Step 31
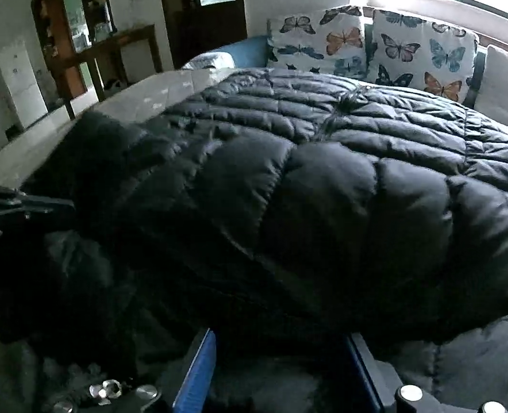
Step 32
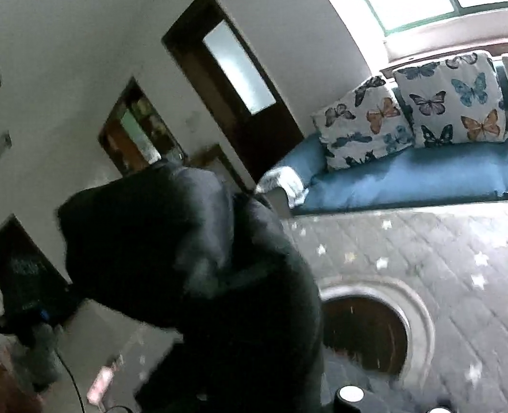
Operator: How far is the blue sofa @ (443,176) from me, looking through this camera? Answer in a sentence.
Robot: Measured from the camera, the blue sofa @ (443,176) is 102.0 cm away.
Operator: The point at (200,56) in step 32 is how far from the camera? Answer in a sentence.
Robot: The distance between the lens and the point at (200,56) in step 32 is 232.1 cm.
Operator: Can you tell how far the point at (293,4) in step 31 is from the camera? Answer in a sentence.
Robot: The z-distance from the camera to the point at (293,4) in step 31 is 144.7 cm.
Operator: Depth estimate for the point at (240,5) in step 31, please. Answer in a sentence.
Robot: The distance between the lens and the point at (240,5) in step 31 is 166.8 cm.
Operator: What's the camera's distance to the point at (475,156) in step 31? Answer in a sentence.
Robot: In camera coordinates, the point at (475,156) in step 31 has a depth of 19.7 cm.
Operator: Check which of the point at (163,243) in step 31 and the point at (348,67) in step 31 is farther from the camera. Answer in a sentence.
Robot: Between the point at (348,67) in step 31 and the point at (163,243) in step 31, the one that lies farther from the camera is the point at (348,67) in step 31.
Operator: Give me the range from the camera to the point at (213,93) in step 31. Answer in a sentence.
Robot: The photo places the point at (213,93) in step 31 at a depth of 35.2 cm.
